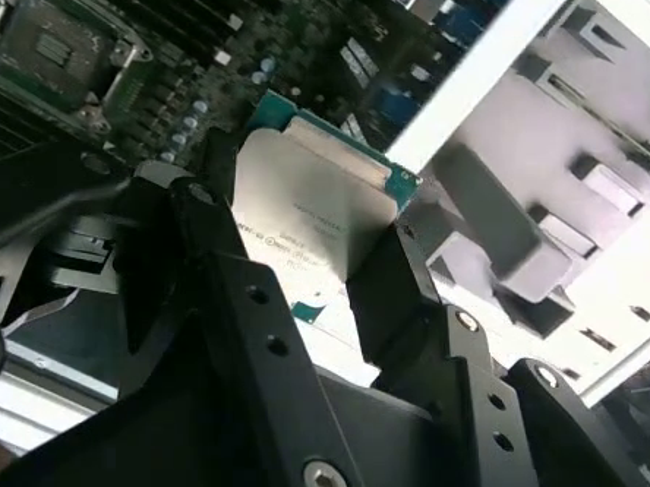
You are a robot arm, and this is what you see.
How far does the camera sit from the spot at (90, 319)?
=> ~317 millimetres
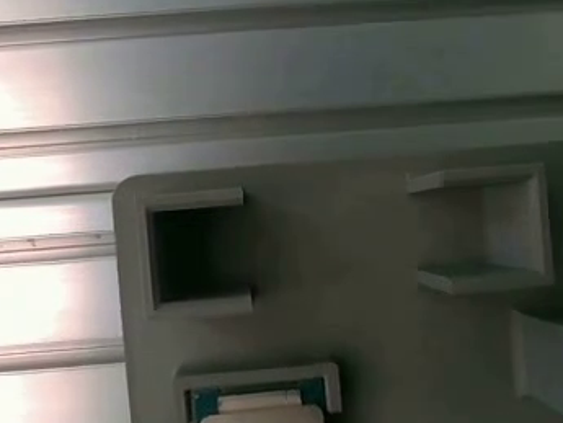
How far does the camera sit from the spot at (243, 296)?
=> ~199 millimetres
